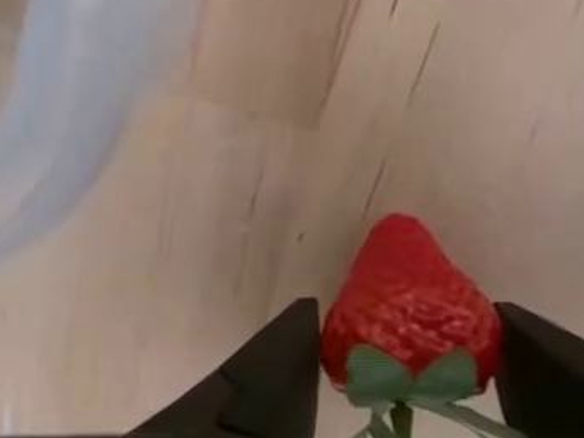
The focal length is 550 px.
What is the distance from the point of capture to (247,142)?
0.383 ft

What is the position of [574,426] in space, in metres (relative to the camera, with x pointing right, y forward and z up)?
(0.039, 0.072, -0.029)

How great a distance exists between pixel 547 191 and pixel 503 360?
38mm

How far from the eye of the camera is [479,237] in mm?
114

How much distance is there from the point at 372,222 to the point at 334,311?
1.03 inches

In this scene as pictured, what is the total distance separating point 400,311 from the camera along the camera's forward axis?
9.1cm

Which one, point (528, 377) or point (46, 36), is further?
point (46, 36)

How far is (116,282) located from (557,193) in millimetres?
96

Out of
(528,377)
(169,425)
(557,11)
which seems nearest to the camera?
(169,425)

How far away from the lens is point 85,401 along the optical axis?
130mm

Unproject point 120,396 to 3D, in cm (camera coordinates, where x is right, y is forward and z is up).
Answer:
(-3.9, 12.8, -4.0)

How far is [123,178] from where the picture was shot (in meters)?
0.121

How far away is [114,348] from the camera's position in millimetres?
127

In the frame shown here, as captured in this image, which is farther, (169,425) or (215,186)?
(215,186)

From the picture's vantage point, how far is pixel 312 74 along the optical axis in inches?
4.47

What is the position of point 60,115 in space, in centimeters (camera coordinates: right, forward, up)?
(-4.8, 12.0, 2.2)

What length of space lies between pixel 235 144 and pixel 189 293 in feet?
0.112

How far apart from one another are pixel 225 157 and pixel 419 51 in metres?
0.045

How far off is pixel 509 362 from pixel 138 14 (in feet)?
0.321

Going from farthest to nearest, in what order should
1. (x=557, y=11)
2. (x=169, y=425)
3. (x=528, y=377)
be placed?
(x=557, y=11) → (x=528, y=377) → (x=169, y=425)

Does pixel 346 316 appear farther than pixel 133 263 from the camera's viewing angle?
No

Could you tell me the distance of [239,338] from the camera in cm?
12.3

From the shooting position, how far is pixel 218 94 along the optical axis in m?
0.116
